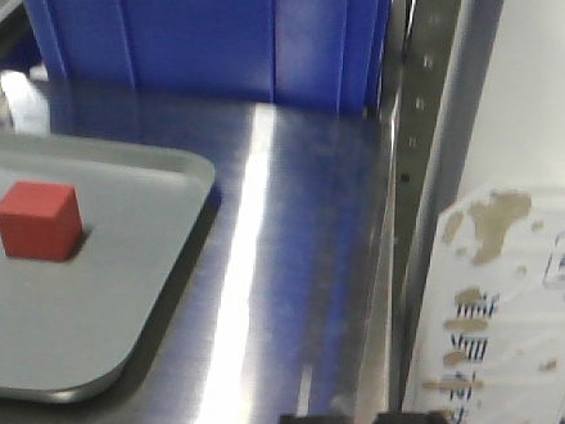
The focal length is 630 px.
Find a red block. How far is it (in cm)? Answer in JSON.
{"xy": [36, 216], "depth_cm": 35.8}
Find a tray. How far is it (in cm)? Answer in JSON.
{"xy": [43, 332], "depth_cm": 33.6}
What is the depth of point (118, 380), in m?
0.321
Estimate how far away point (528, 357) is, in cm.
106.0
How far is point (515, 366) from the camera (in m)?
1.068
